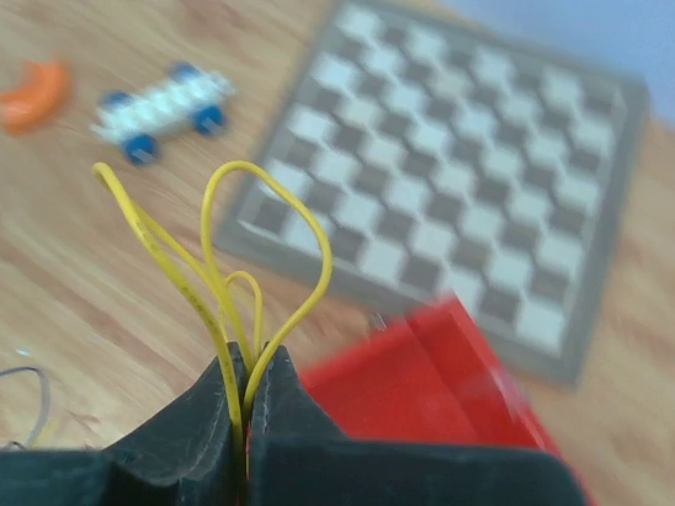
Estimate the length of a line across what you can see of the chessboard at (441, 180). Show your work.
Real span ≈ 28.6 cm
Edge pixels: (272, 127), (616, 236)
Span in pixels = sqrt((616 - 272)^2 + (236 - 127)^2) = 361 px
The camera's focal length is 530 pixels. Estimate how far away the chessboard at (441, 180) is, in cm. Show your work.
Distance = focal length * real span / span in pixels = 530 * 28.6 / 361 = 42.0 cm
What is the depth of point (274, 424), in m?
0.087
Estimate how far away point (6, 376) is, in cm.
39.9
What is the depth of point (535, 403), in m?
0.393
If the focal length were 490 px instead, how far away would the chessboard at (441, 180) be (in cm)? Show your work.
Distance = focal length * real span / span in pixels = 490 * 28.6 / 361 = 38.8 cm
